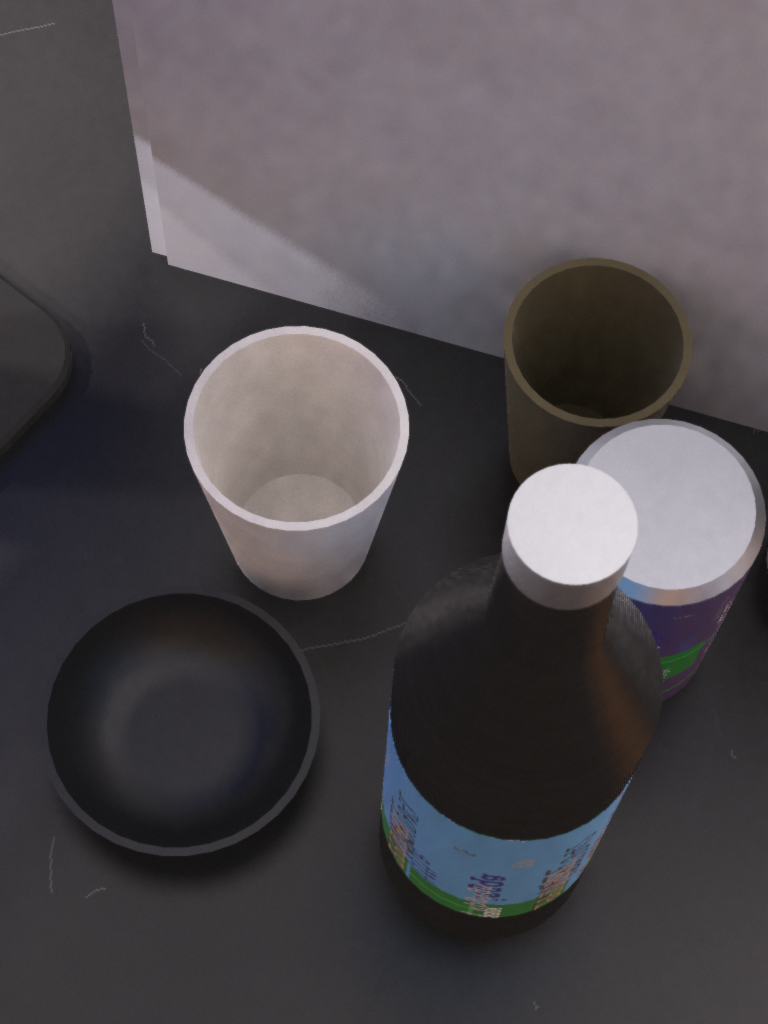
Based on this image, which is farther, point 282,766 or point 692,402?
point 692,402

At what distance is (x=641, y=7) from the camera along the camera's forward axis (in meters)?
0.605

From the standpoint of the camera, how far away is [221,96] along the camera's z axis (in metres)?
0.715

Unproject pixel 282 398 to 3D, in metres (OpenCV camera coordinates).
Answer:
(-0.037, -0.041, 0.755)

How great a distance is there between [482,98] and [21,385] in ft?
0.777

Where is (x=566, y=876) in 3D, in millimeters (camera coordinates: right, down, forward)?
(59, 119, 676)

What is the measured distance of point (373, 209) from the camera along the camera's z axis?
0.754 meters

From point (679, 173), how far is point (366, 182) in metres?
0.120

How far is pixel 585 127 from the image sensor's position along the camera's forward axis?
2.191ft

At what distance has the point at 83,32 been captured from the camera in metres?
0.883

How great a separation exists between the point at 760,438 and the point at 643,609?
0.172 m

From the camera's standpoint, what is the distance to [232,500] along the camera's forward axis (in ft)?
2.558

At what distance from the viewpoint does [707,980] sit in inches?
29.01

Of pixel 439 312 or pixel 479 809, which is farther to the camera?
pixel 439 312

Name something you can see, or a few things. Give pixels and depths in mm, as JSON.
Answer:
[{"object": "cup", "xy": [297, 454], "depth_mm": 790}]

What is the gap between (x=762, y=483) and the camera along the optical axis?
811 millimetres

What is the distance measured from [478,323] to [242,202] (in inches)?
4.10

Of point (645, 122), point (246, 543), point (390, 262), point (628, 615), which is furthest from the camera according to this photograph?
point (390, 262)
